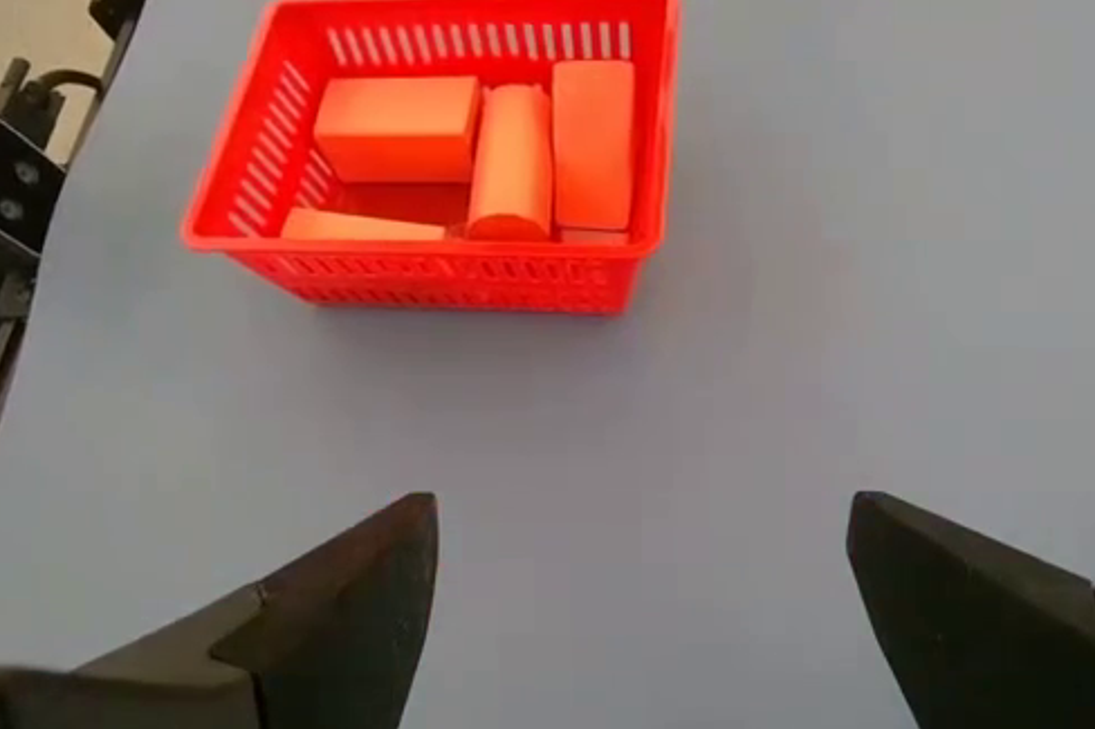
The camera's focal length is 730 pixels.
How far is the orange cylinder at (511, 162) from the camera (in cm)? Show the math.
True span ~ 2.7 cm
Opposite edges: (474, 161), (550, 164)
Span in pixels = sqrt((550 - 474)**2 + (164 - 161)**2) = 76 px
Distance from the camera = focal length * true span / span in pixels = 730 * 2.7 / 76 = 25.9 cm
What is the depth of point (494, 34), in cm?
26.1
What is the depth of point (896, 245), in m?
0.25
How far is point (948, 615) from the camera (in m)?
0.08
